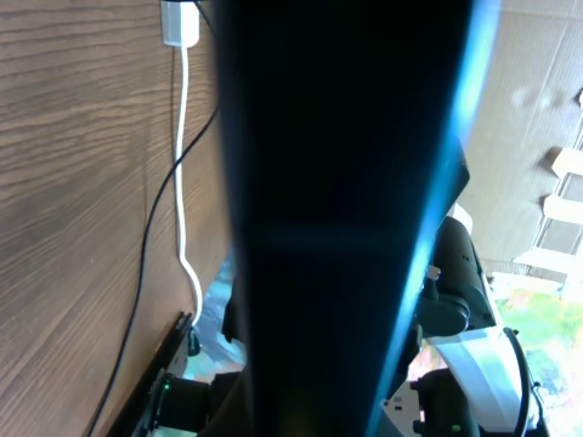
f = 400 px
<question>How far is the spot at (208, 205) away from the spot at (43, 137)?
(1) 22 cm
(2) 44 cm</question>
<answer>(2) 44 cm</answer>
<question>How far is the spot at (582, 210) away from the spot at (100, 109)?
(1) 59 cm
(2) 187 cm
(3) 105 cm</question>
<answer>(3) 105 cm</answer>
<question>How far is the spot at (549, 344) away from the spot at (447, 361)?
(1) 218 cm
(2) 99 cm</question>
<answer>(2) 99 cm</answer>
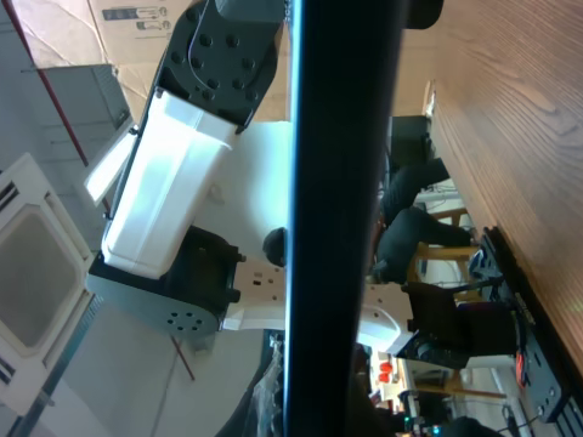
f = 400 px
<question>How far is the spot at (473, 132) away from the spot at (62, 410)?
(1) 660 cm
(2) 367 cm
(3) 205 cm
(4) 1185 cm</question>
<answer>(2) 367 cm</answer>
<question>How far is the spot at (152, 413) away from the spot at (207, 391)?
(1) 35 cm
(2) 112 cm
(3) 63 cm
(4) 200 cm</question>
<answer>(3) 63 cm</answer>
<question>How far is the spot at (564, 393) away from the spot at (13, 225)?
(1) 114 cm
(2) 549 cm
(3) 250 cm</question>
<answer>(3) 250 cm</answer>
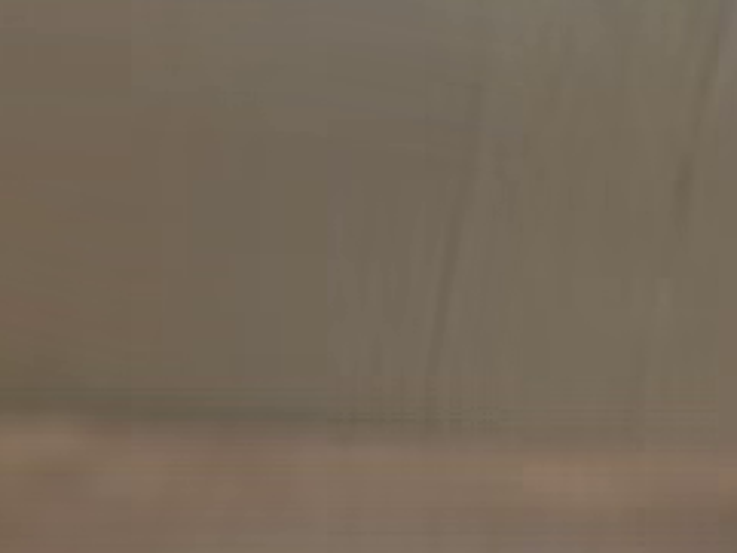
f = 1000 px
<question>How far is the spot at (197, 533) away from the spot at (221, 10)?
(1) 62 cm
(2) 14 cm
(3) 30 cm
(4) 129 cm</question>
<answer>(3) 30 cm</answer>
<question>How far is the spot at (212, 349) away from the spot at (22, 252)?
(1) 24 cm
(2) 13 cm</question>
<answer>(2) 13 cm</answer>
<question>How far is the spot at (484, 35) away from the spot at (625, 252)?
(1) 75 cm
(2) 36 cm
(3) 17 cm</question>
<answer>(3) 17 cm</answer>
